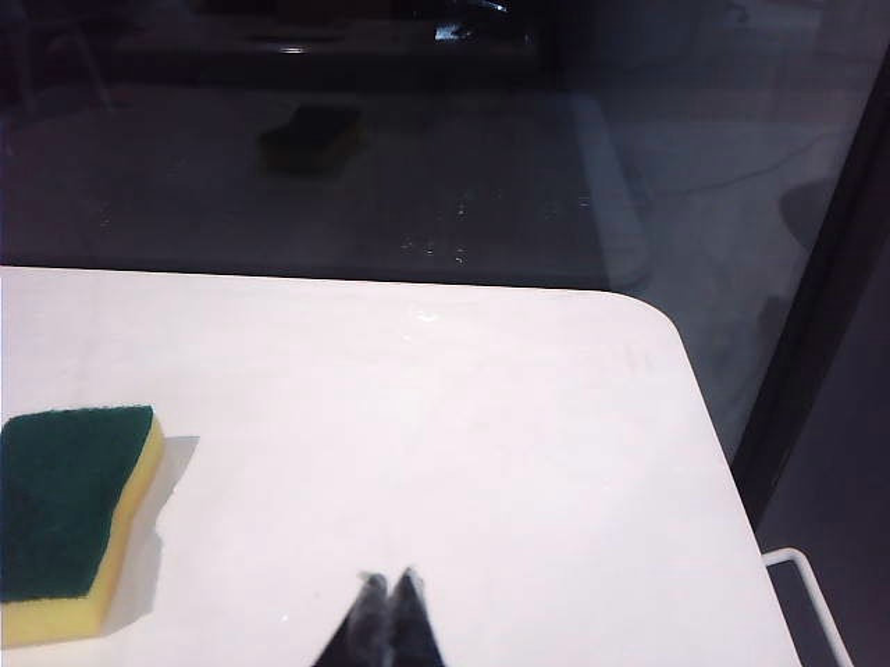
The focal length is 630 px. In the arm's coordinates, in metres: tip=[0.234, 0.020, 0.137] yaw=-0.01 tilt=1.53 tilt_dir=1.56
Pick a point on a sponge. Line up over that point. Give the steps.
Sponge: at (68, 519)
Where the gripper would land: below the image
Gap right in the image ≈ -0.153 m
Gap up in the image ≈ 0.112 m
Image right, in the arm's axes = (cos(yaw), sin(yaw)) = (cos(-0.01), sin(-0.01)) = (1.000, -0.010)
Image up, in the arm's axes = (-sin(yaw), cos(yaw)) = (0.010, 1.000)
Move = gap right * image right + gap up * image up = -0.153 * (1.000, -0.010) + 0.112 * (0.010, 1.000) = (-0.152, 0.114) m
Goal = tip + move = (0.234, 0.020) + (-0.152, 0.114) = (0.082, 0.134) m
Length of the move = sqrt((-0.152)^2 + 0.114^2) = 0.190 m
Lined up before moving (within 0.02 m)? 0.190 >= 0.02, so no
